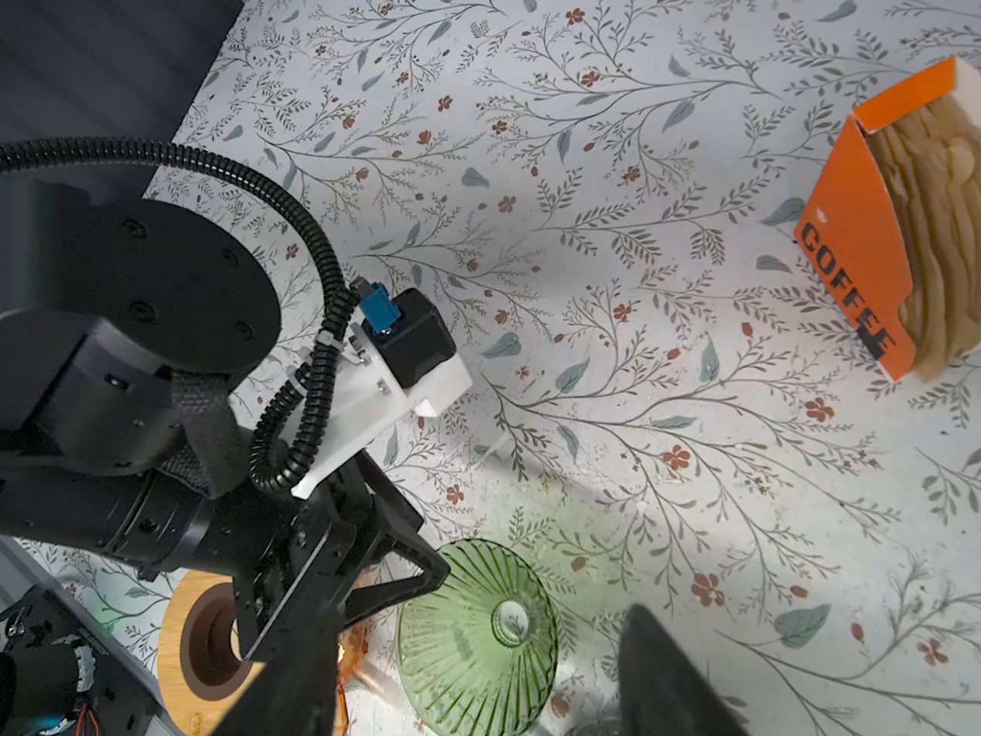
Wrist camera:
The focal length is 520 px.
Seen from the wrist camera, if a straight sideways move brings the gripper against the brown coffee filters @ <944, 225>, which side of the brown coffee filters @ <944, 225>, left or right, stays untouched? right
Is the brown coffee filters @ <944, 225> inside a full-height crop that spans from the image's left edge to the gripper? no
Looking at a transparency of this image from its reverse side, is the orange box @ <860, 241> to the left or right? left
